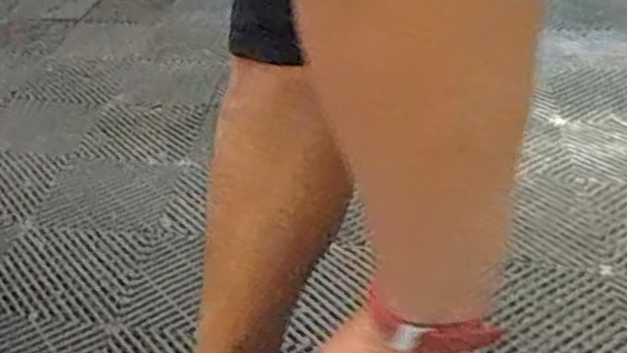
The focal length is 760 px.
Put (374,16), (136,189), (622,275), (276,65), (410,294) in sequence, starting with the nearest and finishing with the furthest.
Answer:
(374,16) < (410,294) < (276,65) < (622,275) < (136,189)

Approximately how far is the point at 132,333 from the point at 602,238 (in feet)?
2.126

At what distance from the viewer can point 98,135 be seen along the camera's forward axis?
1332 mm

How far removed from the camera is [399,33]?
322 millimetres

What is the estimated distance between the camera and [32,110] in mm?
1404

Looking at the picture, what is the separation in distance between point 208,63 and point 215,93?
0.287 ft

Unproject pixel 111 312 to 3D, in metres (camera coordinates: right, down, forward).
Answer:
(-0.261, 0.176, 0.946)

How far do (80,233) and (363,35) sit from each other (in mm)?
865

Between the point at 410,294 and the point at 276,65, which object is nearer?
the point at 410,294

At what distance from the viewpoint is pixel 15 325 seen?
3.000 ft

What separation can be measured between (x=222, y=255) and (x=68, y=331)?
38.4cm

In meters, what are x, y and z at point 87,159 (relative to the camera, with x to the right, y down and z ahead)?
(-0.391, -0.032, 1.276)

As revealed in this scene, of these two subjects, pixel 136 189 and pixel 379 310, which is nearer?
pixel 379 310

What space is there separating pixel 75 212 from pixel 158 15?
2.669 feet

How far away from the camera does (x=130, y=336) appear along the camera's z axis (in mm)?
907

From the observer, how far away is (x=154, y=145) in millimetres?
1316

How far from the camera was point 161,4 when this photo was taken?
1.897 m

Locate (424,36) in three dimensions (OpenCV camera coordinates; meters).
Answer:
(0.043, -0.056, 0.325)

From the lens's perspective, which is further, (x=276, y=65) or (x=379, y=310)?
(x=276, y=65)

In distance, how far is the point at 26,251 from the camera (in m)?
1.042

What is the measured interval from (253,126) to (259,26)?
0.257ft

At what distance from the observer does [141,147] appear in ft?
4.291

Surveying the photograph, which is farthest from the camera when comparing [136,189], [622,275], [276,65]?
[136,189]
